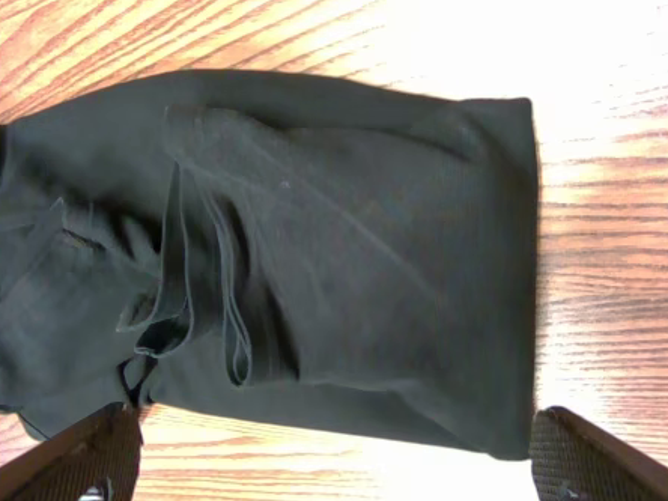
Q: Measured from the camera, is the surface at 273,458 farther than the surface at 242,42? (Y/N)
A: Y.
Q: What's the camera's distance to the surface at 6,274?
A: Somewhere near 28.8 centimetres.
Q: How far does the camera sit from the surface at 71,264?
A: It's about 25.9 centimetres away.
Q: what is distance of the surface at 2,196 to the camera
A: About 29.6 centimetres.
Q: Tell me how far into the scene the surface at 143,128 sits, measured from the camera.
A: Around 27.5 centimetres.
